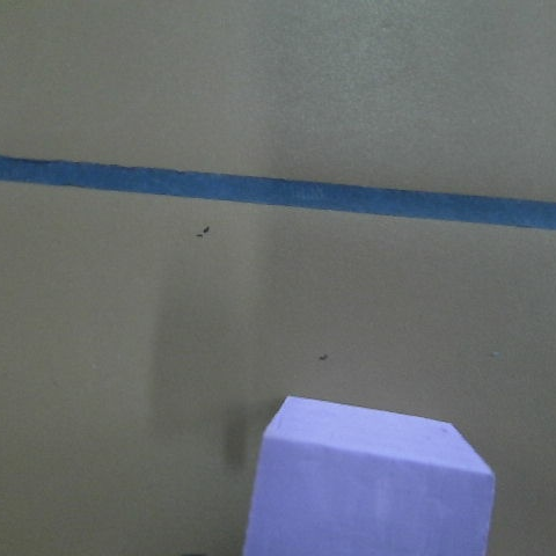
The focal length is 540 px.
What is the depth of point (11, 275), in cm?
20.2
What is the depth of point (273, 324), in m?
0.197
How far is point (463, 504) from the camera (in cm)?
13.2
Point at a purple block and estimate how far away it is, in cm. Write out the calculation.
Pixel: (357, 481)
Edges: (256, 474), (492, 508)
Apparent size = sqrt((492 - 256)**2 + (508 - 474)**2) = 238 px
True size ~ 5.9 cm
Depth = focal length * true size / apparent size = 540 * 5.9 / 238 = 13.4 cm
